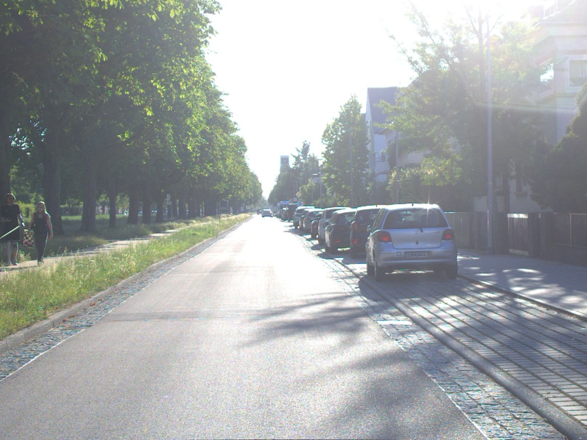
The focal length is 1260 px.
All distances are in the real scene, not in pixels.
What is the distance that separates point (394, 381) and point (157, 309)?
9.06m

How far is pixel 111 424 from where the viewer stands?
8583mm

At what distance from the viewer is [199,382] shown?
10.6 meters

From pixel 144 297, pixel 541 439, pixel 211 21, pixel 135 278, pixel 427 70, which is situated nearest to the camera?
pixel 541 439

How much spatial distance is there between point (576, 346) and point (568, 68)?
90.2 ft

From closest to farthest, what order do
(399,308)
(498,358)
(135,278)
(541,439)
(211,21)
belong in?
(541,439)
(498,358)
(399,308)
(135,278)
(211,21)

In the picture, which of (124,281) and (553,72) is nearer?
(124,281)

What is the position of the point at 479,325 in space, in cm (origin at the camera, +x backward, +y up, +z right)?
(-1593, -132, 235)

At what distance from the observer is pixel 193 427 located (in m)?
8.44

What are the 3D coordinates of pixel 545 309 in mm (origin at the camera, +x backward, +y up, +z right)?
(-17954, -1268, 3589)

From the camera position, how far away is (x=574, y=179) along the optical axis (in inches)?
1089

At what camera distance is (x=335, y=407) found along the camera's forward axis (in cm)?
933

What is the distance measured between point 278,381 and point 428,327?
5783 millimetres

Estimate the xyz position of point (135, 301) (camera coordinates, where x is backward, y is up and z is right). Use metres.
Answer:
(-21.33, -1.38, -2.68)

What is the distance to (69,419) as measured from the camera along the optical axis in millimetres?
8899

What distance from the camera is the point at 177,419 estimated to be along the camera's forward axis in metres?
8.77

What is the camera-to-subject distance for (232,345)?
1368cm

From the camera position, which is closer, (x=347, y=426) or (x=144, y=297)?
(x=347, y=426)

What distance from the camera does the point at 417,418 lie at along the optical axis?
8.94m

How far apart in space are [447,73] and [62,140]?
57.4 ft

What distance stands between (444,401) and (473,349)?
11.9 feet

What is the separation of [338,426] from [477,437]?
0.94m

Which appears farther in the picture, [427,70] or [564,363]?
[427,70]
